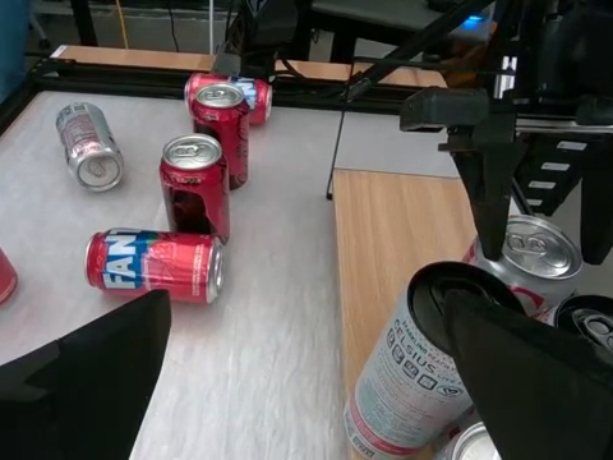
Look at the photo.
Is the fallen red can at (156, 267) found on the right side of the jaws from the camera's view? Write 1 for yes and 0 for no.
0

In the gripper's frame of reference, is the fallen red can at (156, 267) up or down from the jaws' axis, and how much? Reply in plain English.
In gripper coordinates, the vertical correction needed to align with the fallen red can at (156, 267) is 100 mm down.

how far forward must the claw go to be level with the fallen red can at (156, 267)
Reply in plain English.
Counting only the direction the gripper points, the fallen red can at (156, 267) is ahead of the jaw tips by 242 mm.

